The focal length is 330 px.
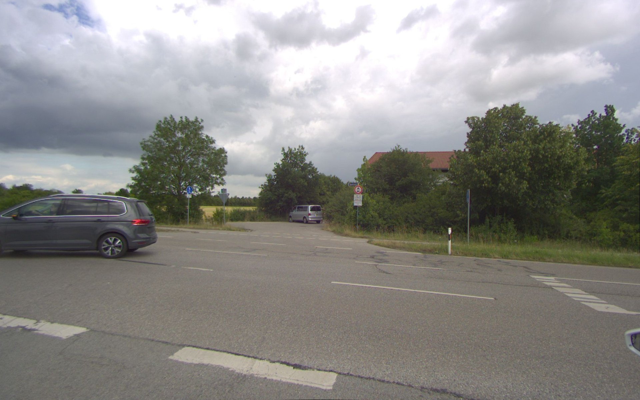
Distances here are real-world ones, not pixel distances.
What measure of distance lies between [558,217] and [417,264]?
62.0 ft

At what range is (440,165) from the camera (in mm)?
36171

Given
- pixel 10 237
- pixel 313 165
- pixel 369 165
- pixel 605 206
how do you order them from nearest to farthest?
1. pixel 10 237
2. pixel 605 206
3. pixel 369 165
4. pixel 313 165

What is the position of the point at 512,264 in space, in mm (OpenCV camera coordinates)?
(5805, 1808, 10006)

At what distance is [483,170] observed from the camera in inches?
744

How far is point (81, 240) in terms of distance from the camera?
337 inches

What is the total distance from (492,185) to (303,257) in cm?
1452

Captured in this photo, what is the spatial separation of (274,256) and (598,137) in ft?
87.0

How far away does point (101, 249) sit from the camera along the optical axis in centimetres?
976

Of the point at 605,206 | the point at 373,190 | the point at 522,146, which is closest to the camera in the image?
the point at 522,146

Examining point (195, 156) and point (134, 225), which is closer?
point (134, 225)

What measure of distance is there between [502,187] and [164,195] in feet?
86.7

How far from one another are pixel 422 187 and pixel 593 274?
20152mm

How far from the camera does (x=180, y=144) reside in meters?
25.3

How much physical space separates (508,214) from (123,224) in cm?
2449

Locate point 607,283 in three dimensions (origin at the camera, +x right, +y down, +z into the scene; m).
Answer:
(6.62, 1.80, 7.61)

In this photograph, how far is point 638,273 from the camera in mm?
9118

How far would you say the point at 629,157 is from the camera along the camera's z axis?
18.6 m

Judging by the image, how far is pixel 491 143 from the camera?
19036 mm

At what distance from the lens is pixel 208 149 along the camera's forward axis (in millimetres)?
28021

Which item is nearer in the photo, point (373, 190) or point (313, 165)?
point (373, 190)

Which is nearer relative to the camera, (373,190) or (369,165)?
(373,190)

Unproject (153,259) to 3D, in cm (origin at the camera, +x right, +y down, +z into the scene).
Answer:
(-434, 141, 840)
